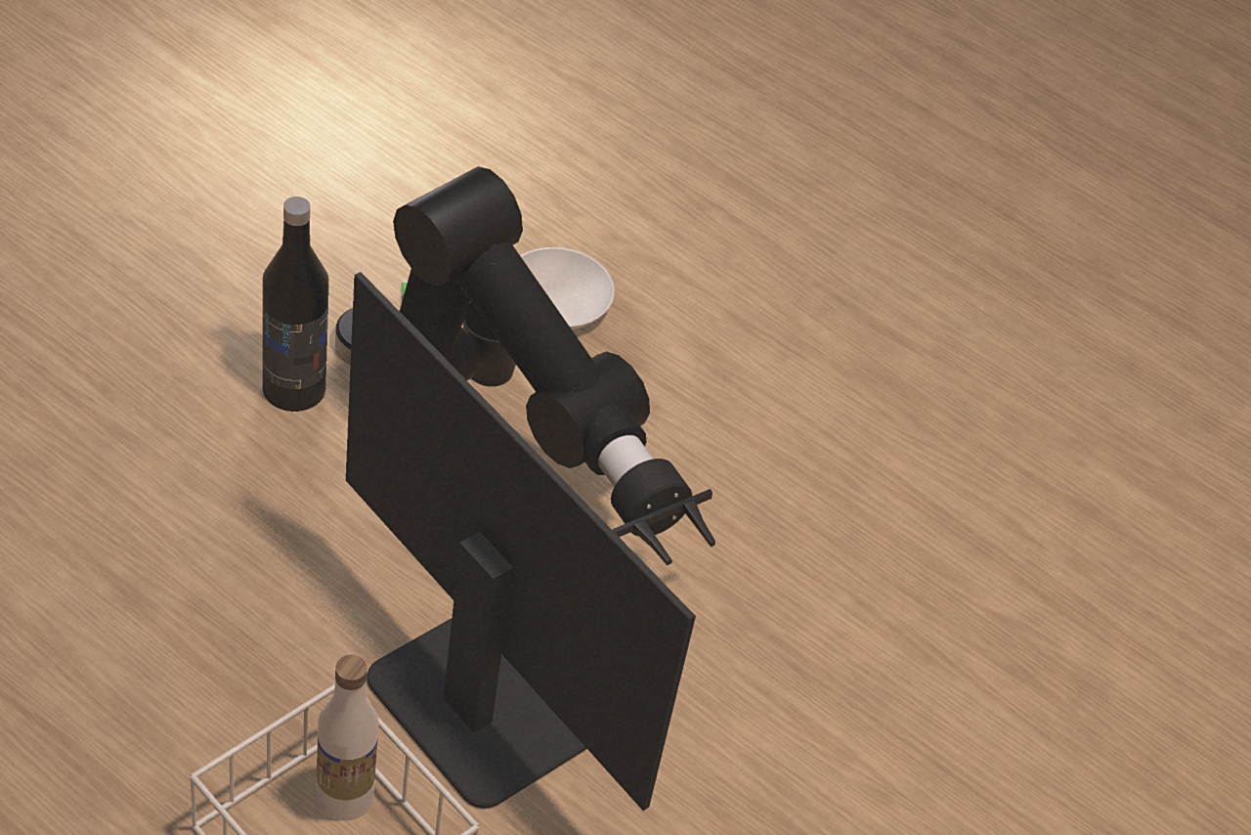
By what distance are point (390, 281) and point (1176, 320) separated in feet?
3.444

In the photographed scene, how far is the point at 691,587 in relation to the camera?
250.8 cm

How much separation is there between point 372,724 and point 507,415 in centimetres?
59.5

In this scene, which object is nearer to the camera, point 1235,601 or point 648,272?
point 1235,601

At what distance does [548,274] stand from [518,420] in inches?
9.94

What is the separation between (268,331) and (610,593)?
2.327 ft

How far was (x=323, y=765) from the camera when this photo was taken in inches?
86.11

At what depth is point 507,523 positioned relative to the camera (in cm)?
211.3

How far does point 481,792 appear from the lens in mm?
2278

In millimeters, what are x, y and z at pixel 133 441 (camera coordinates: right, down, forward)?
(-578, 28, 2551)

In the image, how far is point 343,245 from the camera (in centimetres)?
281.3

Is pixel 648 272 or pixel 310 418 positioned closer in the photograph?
pixel 310 418

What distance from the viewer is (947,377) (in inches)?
109.75

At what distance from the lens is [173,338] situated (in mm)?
2668

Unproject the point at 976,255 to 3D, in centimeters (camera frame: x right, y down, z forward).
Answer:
(47.8, -22.0, 295.1)

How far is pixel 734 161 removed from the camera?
3.020m

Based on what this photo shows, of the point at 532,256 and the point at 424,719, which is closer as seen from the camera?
the point at 424,719
